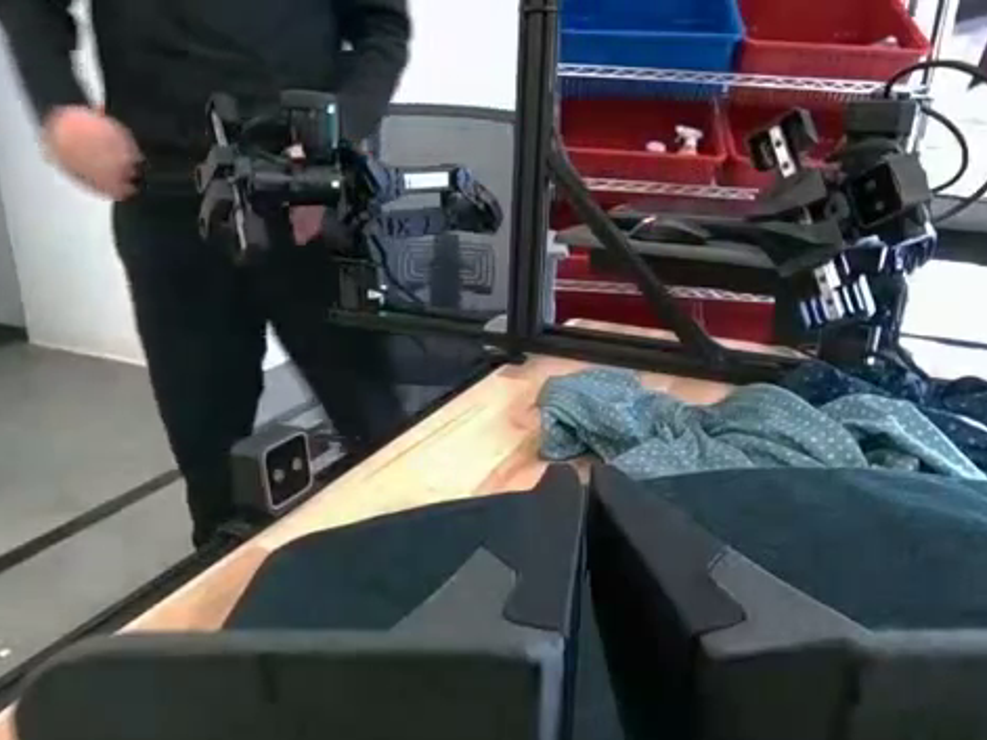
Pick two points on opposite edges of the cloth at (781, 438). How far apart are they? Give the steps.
Real size ≈ 28.2 cm
Edge pixels: (544, 415), (963, 456)
Size in pixels = √((963 - 544)² + (456 - 415)²) = 421 px
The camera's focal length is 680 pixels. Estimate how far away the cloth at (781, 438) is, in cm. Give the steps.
Depth = focal length · real size / size in pixels = 680 · 28.2 / 421 = 45.5 cm
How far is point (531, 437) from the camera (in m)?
0.568
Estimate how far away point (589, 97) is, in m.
2.445
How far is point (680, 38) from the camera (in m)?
2.312
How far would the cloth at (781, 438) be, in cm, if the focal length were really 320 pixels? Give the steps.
Depth = focal length · real size / size in pixels = 320 · 28.2 / 421 = 21.4 cm
